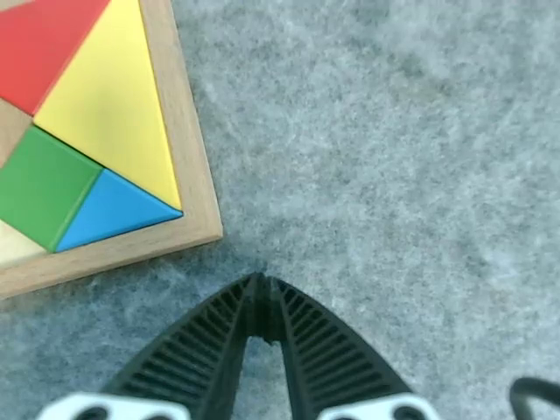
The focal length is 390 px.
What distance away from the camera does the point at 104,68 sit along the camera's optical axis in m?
0.144

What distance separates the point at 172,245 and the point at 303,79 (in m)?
0.075

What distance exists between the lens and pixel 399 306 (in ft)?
0.419

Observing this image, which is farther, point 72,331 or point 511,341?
point 72,331

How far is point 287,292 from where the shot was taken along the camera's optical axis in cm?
11.5

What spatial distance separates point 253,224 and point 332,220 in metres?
0.028

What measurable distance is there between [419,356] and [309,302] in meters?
0.044

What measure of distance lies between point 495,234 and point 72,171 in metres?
0.144

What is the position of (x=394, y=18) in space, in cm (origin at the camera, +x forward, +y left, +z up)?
(14.1, -3.7, 6.8)

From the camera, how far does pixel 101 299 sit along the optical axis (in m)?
0.142

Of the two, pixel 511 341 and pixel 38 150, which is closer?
pixel 511 341

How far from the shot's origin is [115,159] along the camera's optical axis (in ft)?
0.452

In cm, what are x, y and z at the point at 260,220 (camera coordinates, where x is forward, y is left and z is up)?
(13.8, 1.0, -0.4)

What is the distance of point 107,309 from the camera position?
14.1 centimetres

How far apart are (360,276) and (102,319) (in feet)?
0.301

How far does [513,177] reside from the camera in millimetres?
128

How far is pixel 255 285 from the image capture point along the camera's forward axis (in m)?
0.117

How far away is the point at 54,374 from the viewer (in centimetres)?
14.0

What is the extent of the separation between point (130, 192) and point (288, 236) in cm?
5.6

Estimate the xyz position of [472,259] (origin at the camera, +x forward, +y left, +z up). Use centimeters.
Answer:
(12.7, -5.8, -1.6)
